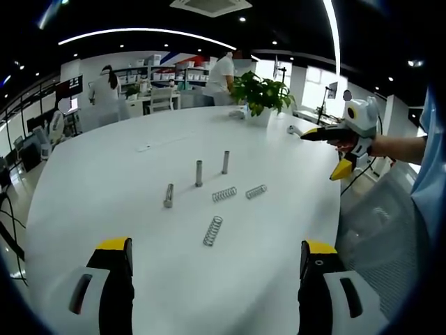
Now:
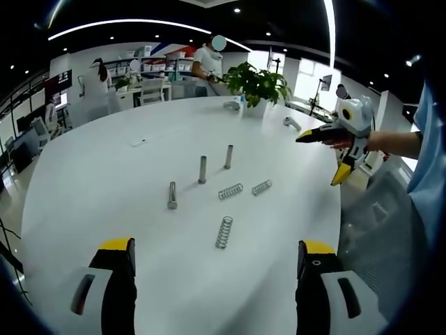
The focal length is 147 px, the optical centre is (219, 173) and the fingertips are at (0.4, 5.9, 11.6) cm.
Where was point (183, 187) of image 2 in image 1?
[180, 190]
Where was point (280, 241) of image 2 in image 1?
[270, 242]
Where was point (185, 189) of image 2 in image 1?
[181, 191]
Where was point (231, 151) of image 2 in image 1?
[228, 156]
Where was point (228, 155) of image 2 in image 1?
[225, 161]
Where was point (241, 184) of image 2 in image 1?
[235, 188]
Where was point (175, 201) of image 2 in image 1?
[171, 201]
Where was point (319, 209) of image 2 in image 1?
[316, 214]
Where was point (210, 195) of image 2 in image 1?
[204, 197]
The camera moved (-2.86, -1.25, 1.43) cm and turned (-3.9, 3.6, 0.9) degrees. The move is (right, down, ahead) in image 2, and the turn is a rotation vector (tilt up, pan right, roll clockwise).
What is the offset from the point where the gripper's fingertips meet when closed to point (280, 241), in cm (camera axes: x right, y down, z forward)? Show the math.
In image 1: (270, 242)
Lens distortion: too large to triangulate
Estimated depth ≈ 20.3 cm
Right of the camera ≈ 9.7 cm
Down from the camera ≈ 10.8 cm
Offset = (right, down, depth) - fingertips = (9.7, 10.8, 20.3) - (0.4, 5.9, 11.6) = (9.3, 4.9, 8.7) cm
If I closed now, would that point be between the fingertips? no
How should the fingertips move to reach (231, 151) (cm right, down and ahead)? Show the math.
In image 1: (228, 156)
Lens distortion: small
Without the rotation = (228, 156) rotated by (3.9, -3.6, -0.9) degrees = (218, 146)
Parallax in x = 218 - 231 = -13 px
Pixels from centre = 218 - 219 = -1 px
Depth = (focal length * move right - pixels from centre * move ahead) / parallax = (147 * (-2.86) - (-1) * 1.43) / (-13) = (-420.42 - (-1.43)) / (-13) = -418.99 / (-13) = 32.2 cm
Right of the camera = (x - centre x) * depth / focal length = (231 - 219) * 32.2 / 147 = 2.6 cm
Down from the camera = (y - centre y) * depth / focal length = (151 - 173) * 32.2 / 147 = -4.8 cm
Offset = (right, down, depth) - fingertips = (2.6, -4.8, 32.2) - (0.4, 5.9, 11.6) = (2.2, -10.7, 20.6) cm
If I closed now, would that point be between the fingertips? no
